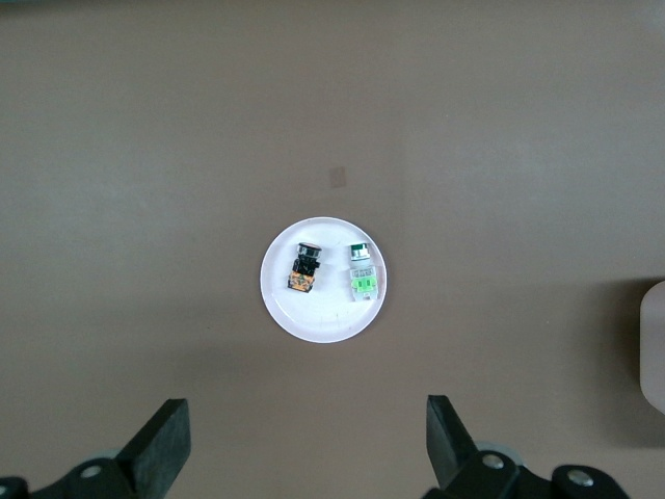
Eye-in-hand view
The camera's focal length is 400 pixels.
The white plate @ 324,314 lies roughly 44 cm from the fingertips.
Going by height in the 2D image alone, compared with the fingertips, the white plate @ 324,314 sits higher.
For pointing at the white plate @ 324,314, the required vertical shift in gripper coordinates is down.
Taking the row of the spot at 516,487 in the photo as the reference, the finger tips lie above it.
